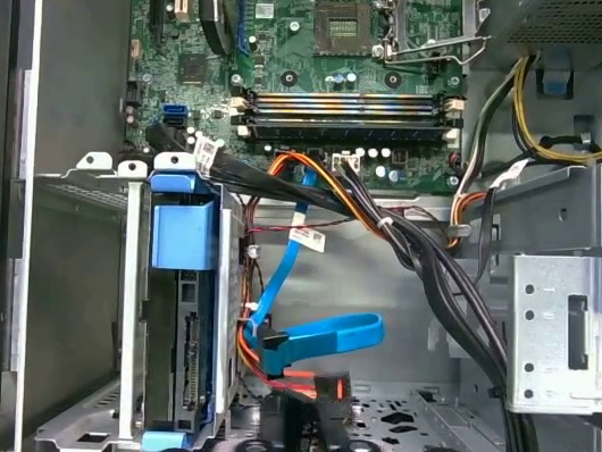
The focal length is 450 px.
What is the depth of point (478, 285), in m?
0.255
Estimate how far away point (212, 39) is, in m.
0.287
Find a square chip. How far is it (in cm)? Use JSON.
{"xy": [343, 23], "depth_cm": 32.8}
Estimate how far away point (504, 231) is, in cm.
25.5
